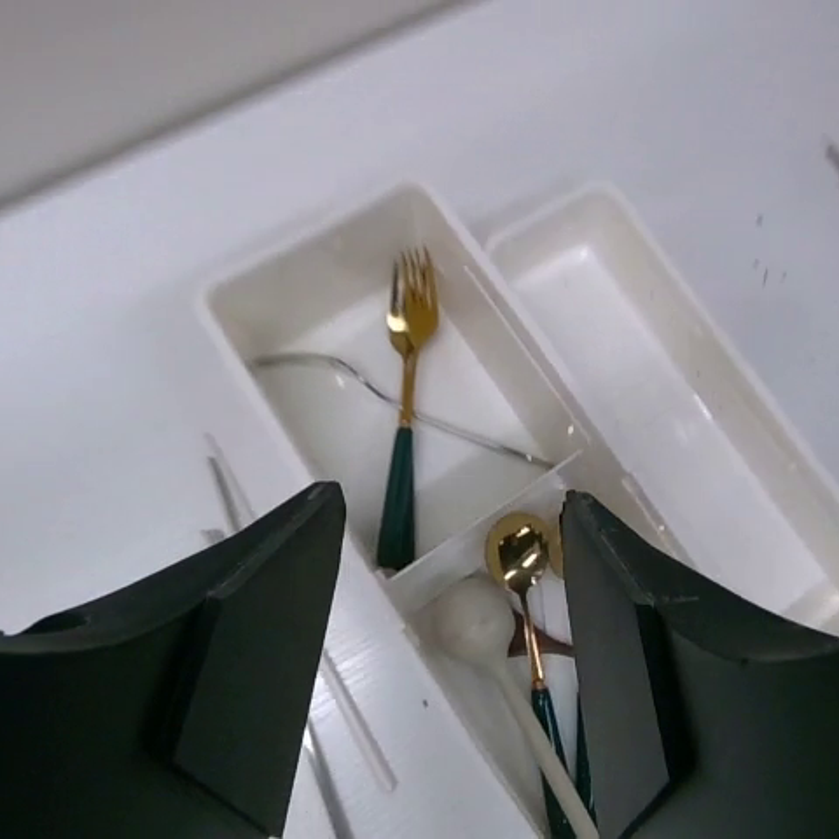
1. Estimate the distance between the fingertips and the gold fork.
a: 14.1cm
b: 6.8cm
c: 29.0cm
c
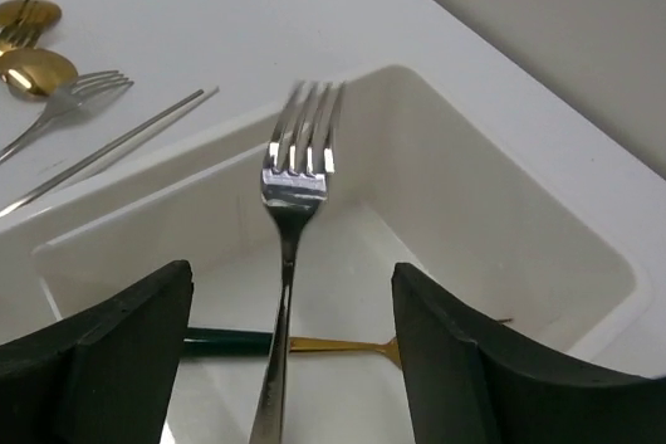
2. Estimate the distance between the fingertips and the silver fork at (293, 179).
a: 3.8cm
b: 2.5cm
a
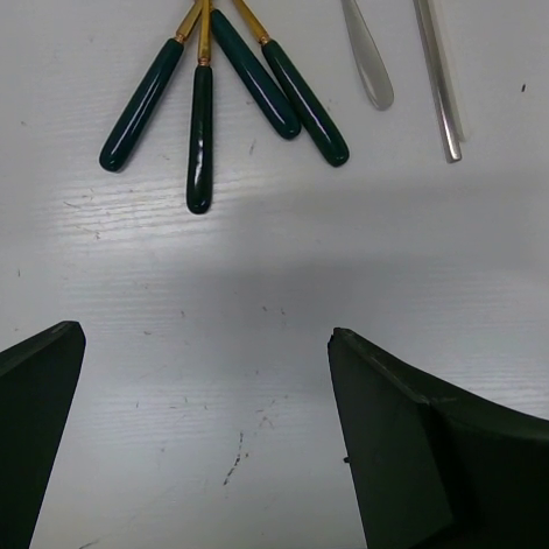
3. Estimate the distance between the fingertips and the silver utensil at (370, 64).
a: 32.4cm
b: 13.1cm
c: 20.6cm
c
